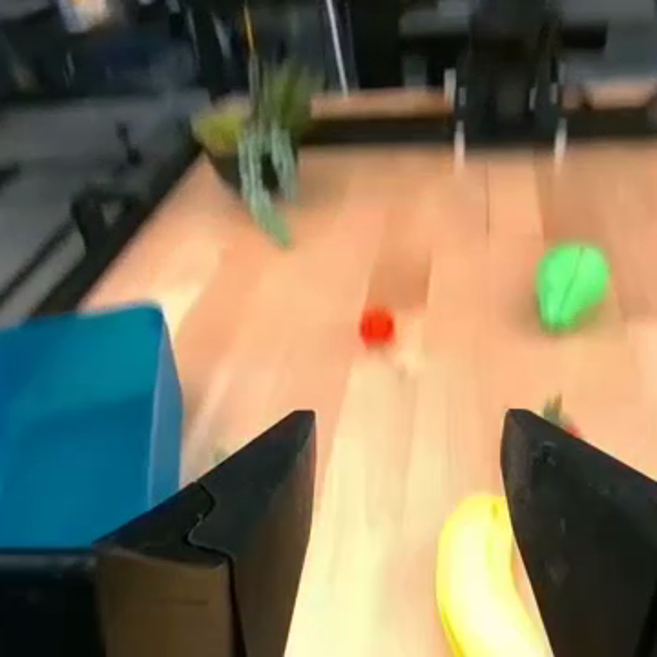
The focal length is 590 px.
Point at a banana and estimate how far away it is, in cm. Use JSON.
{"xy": [490, 628], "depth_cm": 23.8}
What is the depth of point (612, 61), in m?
0.836
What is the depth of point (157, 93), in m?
3.091
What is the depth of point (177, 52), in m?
2.847
